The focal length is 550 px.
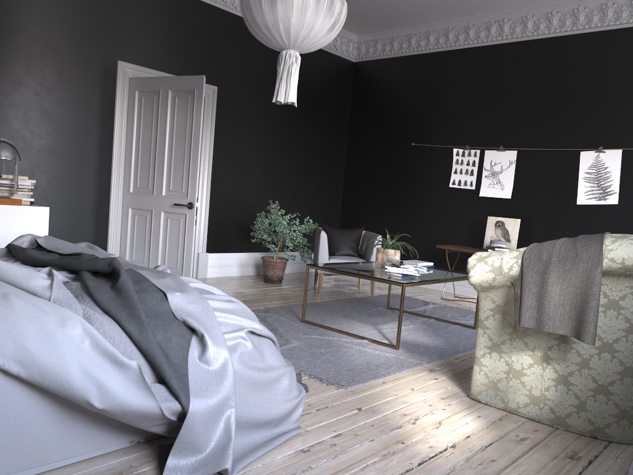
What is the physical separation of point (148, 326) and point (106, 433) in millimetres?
503

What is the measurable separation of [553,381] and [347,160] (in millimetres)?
6653

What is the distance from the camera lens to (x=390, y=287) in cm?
624

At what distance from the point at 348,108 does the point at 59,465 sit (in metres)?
7.88

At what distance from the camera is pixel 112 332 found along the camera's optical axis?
226 cm

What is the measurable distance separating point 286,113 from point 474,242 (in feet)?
11.0

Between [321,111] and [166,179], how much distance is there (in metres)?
3.45

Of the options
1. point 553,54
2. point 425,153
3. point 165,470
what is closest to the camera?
point 165,470

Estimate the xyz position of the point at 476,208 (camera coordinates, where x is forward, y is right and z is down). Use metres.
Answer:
(7.77, 2.27, -0.57)

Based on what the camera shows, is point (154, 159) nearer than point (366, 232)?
Yes

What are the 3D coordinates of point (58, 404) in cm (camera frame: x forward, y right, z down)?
(217, -102, 62)

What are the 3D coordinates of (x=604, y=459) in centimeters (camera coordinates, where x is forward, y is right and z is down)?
(276, 145, 106)

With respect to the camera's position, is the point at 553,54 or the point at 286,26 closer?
the point at 286,26

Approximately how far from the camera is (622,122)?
257 inches

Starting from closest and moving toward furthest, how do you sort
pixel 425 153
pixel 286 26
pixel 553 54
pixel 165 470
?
1. pixel 165 470
2. pixel 286 26
3. pixel 553 54
4. pixel 425 153

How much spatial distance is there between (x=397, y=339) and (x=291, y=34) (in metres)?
2.48

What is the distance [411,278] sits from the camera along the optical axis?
4.75 m

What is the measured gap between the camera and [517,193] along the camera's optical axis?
291 inches

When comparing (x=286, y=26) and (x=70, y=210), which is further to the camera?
(x=70, y=210)

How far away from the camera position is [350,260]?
6.94 m

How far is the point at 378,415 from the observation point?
10.1 ft

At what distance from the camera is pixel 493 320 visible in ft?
11.0

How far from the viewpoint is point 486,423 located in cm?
310
